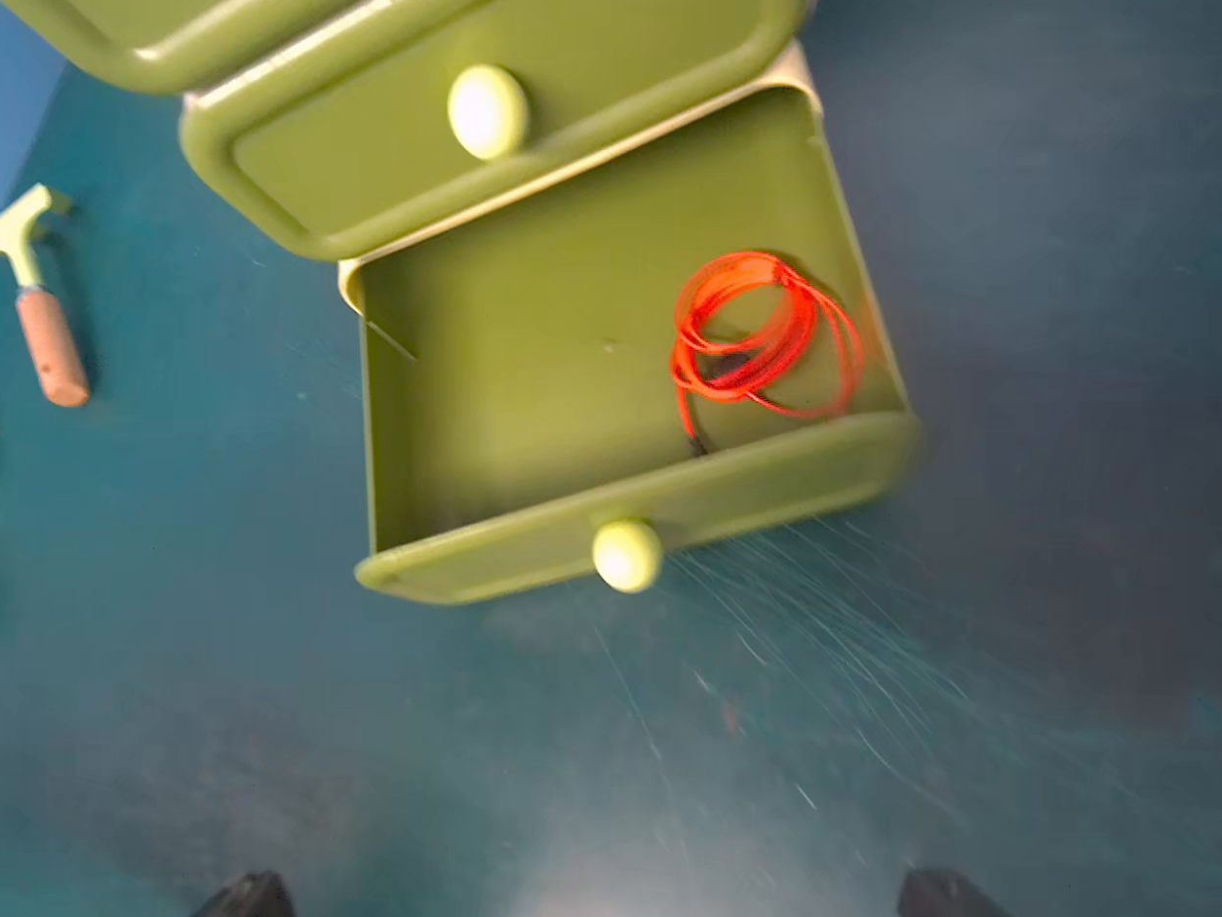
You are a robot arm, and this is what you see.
the smooth round knob at x=485, y=95 grip opening (cm): 2.4
distance camera to the smooth round knob at x=485, y=95 (cm): 19.6
